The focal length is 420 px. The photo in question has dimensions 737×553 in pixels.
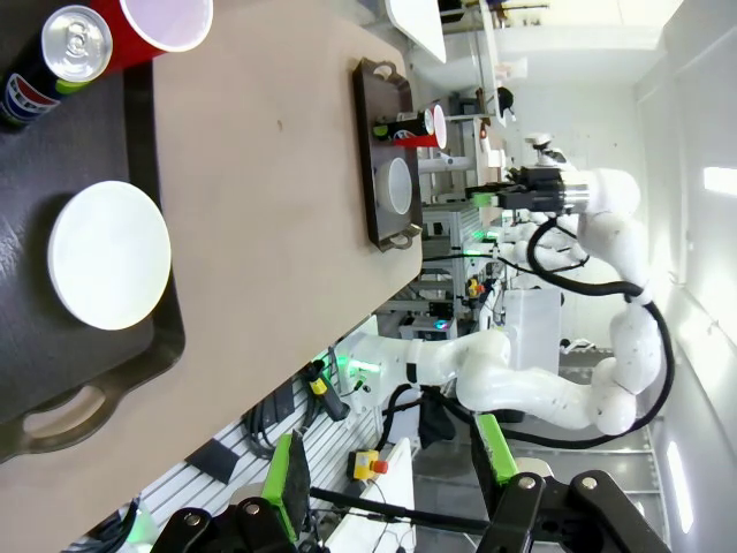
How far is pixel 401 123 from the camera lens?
80.9 cm

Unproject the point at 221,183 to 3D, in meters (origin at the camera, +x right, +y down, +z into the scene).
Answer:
(-0.168, -0.114, 0.452)

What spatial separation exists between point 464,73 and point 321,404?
3.536 m

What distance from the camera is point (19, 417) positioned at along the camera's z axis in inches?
9.18

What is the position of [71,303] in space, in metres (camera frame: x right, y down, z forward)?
(-0.204, 0.014, 0.238)

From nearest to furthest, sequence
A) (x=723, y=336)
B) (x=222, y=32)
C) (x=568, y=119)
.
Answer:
1. (x=222, y=32)
2. (x=723, y=336)
3. (x=568, y=119)

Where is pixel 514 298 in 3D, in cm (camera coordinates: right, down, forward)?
(93.0, 10.2, 254.6)

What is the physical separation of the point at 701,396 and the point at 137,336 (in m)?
3.803

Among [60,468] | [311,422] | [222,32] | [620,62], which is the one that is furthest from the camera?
[620,62]

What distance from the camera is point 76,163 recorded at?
0.282m

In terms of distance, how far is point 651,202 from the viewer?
380.3cm

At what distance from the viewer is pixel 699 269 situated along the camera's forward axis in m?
2.782

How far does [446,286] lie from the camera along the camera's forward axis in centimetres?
287.3

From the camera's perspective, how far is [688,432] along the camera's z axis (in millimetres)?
2655

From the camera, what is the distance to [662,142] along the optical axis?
11.066 ft

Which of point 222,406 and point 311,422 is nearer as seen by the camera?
point 222,406

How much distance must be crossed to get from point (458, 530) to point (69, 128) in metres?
0.807

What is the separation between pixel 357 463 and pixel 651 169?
176.83 inches

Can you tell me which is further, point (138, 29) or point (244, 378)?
point (244, 378)

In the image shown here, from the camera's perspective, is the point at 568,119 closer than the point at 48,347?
No

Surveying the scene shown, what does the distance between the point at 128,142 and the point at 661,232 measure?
4.636 metres

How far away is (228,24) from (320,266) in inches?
15.22

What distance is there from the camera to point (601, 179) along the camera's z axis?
2.250ft
